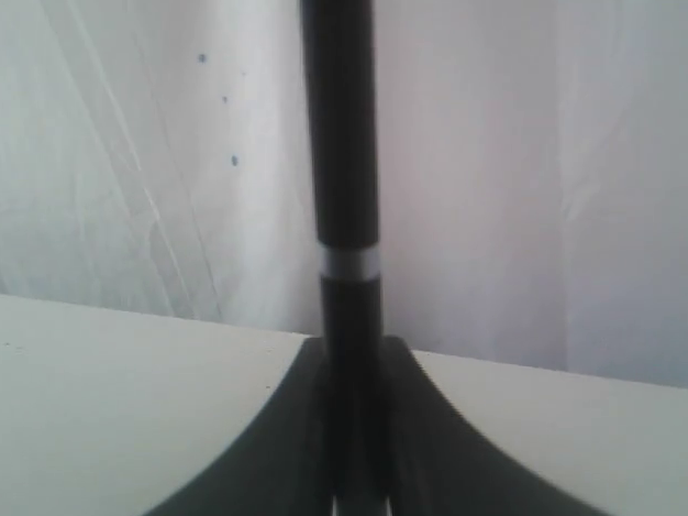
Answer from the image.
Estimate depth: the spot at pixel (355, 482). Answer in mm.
That's 101 mm.
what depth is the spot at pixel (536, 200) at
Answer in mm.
Around 465 mm.
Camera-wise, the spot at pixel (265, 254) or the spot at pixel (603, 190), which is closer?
That would be the spot at pixel (603, 190).
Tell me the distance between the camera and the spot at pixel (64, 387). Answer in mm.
Depth: 514 mm.
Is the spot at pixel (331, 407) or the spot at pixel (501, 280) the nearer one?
The spot at pixel (331, 407) is in front.
